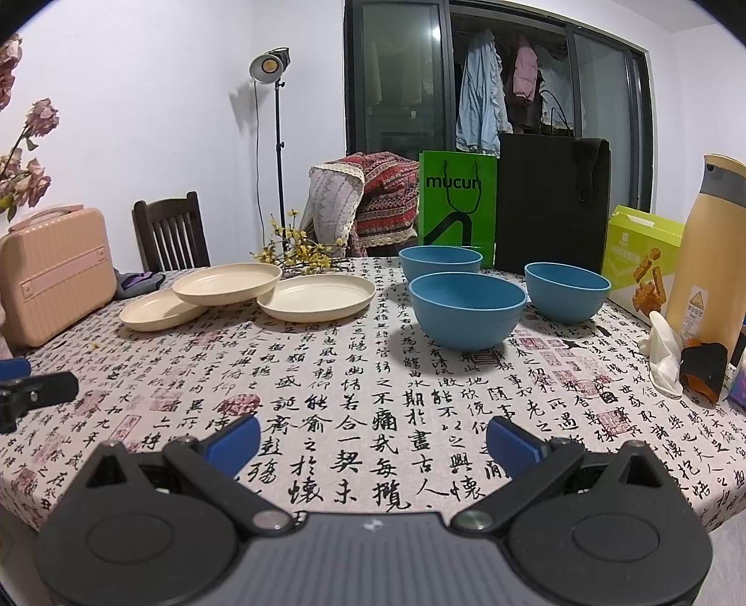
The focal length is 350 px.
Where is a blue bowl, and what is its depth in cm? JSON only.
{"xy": [467, 312], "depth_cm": 36.6}
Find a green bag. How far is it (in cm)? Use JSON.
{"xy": [457, 182], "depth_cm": 71.7}
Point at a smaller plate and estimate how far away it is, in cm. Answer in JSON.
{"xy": [322, 297], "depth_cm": 61.0}
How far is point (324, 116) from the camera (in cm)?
182.4
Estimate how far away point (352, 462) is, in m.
0.271
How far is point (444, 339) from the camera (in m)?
0.407
